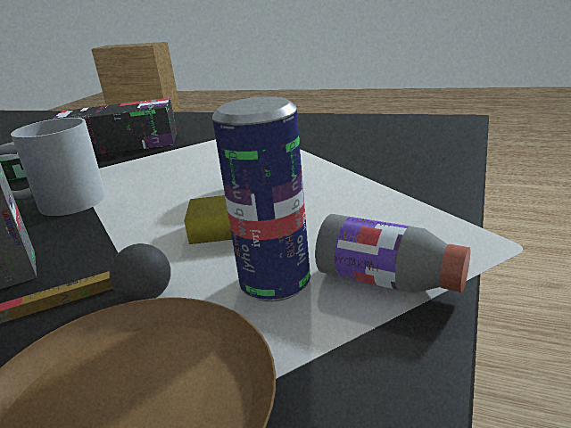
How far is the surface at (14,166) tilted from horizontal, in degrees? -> 90
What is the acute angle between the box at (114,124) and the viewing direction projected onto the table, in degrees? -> 85
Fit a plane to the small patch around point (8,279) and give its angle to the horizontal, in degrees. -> 90
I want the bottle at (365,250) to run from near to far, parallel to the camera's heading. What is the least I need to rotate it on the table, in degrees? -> 58
